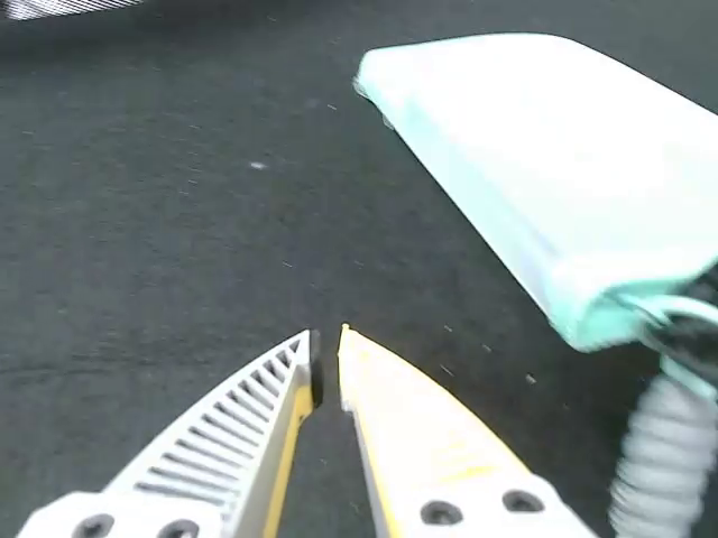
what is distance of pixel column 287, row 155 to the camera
Roughly 26.5 centimeters.
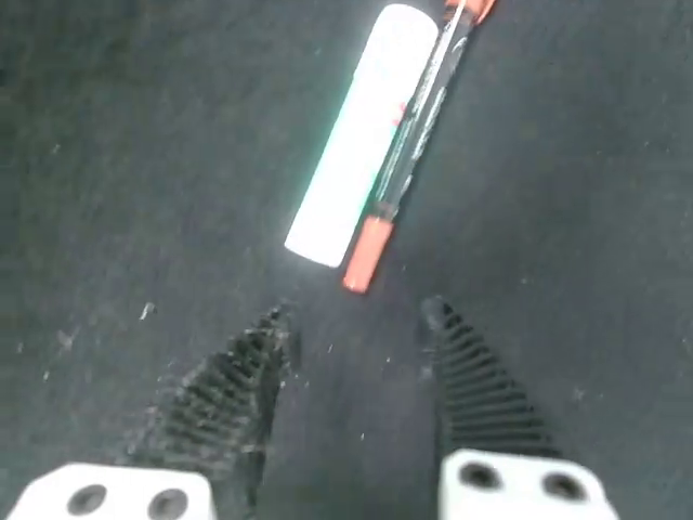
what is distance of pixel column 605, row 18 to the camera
Roughly 18.1 centimeters.
